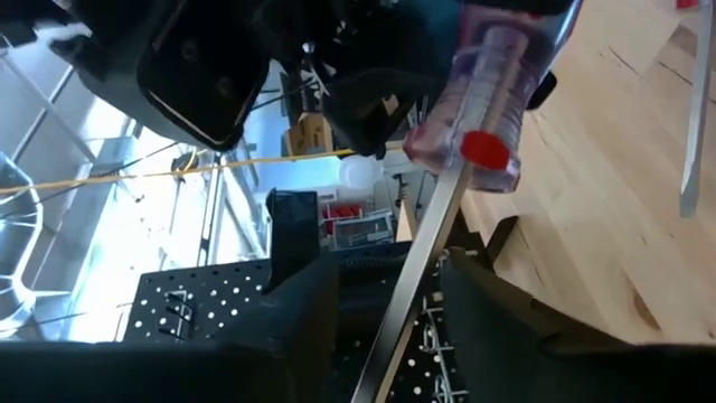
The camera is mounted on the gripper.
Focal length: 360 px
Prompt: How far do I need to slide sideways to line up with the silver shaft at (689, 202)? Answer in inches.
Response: Right by 6.7 in

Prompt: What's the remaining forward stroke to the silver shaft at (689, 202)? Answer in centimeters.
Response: 9.1 cm

